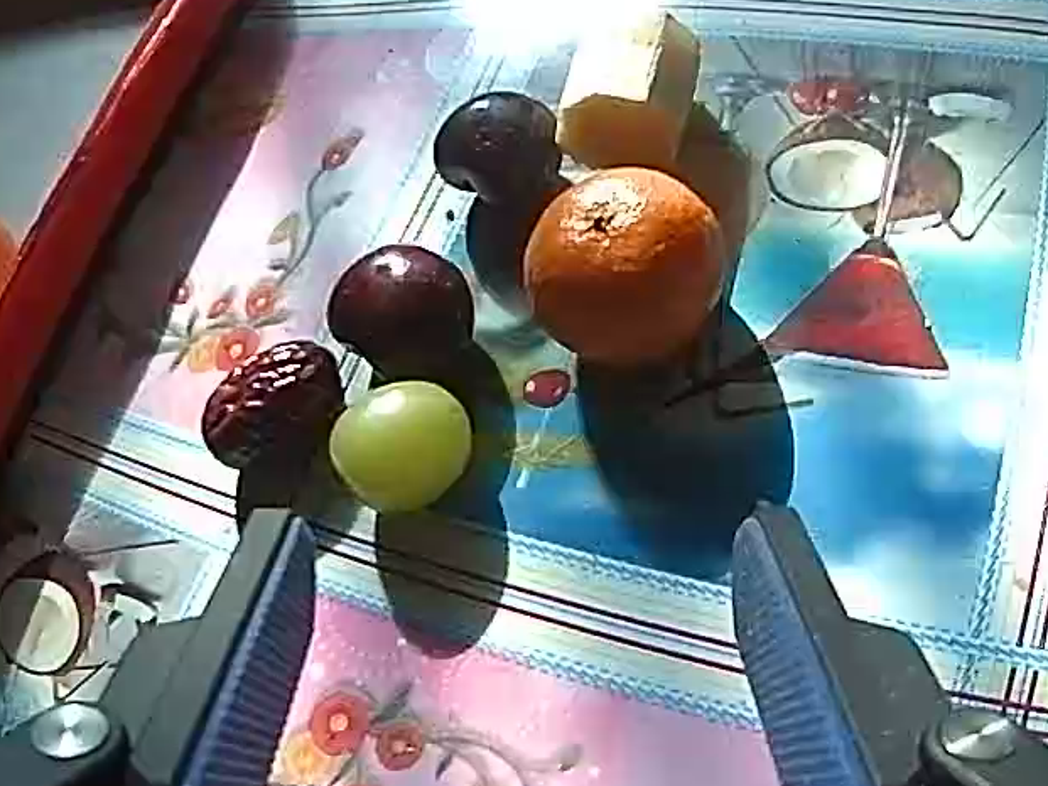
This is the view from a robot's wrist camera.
quick q: the orange near (628,250) or the green grape, which is smaller in real life?
the green grape

For the green grape to reach the orange near (628,250), which vertical direction in the image does it need to move?
up

Taking the green grape as the fixed target, in which direction, right or left, must the orange near (628,250) travel within the frame?
left

